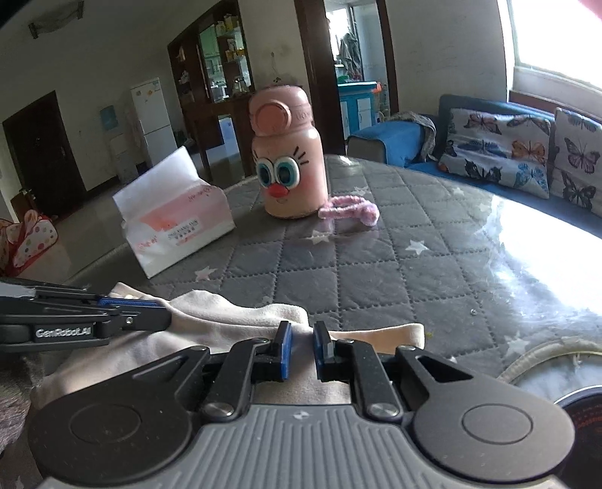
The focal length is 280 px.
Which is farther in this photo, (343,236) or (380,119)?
(380,119)

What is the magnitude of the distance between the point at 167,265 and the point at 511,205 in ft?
1.426

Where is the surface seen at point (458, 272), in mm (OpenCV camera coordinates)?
(137, 11, 216)

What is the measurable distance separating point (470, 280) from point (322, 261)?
13.5cm

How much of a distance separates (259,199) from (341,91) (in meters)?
2.840

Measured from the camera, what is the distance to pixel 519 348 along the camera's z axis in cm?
14.5

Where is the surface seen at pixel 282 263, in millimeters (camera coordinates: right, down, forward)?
(-18, 3, 263)

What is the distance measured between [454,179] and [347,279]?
3.826 feet

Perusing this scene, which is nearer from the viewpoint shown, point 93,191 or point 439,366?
point 439,366

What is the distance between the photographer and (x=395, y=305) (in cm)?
20.2

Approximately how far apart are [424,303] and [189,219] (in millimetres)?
245

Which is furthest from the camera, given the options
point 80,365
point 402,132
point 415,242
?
point 402,132

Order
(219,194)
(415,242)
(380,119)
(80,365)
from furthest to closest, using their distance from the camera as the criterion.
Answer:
(380,119), (219,194), (415,242), (80,365)

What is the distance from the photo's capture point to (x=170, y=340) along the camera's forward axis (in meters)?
0.177

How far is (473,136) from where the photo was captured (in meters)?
1.163

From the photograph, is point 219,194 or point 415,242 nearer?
point 415,242

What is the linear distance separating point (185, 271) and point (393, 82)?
6.455 feet

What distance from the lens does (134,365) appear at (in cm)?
15.4

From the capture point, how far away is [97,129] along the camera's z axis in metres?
3.188

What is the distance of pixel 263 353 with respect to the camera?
96mm

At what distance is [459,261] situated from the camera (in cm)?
22.7

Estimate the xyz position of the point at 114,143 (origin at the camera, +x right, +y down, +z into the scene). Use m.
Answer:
(-2.892, -1.819, 3.344)

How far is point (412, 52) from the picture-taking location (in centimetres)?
134.2
